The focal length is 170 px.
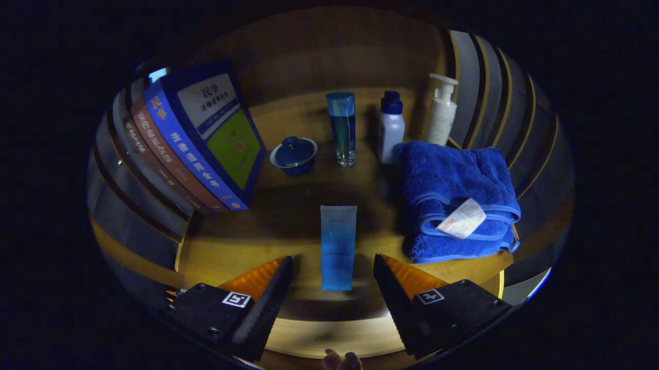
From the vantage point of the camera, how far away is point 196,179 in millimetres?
177

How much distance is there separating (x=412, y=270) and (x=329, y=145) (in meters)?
0.295

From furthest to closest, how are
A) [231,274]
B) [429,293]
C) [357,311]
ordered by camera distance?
[231,274], [357,311], [429,293]

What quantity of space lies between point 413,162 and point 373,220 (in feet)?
0.324

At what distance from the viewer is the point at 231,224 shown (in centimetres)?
23.0

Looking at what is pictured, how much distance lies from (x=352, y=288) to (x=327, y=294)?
2.9 centimetres

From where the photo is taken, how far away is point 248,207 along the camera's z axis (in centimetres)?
25.0

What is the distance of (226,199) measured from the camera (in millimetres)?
225

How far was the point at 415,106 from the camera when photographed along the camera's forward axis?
0.268 m

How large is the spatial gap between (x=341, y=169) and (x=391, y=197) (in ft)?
0.330

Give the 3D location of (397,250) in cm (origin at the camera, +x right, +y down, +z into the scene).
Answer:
(7.7, 8.1, 18.1)

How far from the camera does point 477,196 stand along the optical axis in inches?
5.27

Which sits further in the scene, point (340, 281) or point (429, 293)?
point (340, 281)

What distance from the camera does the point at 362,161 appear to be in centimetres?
28.9

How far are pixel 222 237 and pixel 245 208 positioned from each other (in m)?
0.068

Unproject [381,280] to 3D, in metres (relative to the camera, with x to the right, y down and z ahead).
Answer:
(0.040, 0.085, 0.119)

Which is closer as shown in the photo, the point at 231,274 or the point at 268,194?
the point at 231,274

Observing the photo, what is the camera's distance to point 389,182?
252 mm

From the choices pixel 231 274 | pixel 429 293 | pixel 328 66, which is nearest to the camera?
pixel 429 293

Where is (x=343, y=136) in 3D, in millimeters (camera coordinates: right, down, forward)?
(14, -92, 231)

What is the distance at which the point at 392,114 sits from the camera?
0.650ft

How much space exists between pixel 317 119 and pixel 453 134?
28.9 cm

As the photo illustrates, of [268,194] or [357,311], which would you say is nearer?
[357,311]
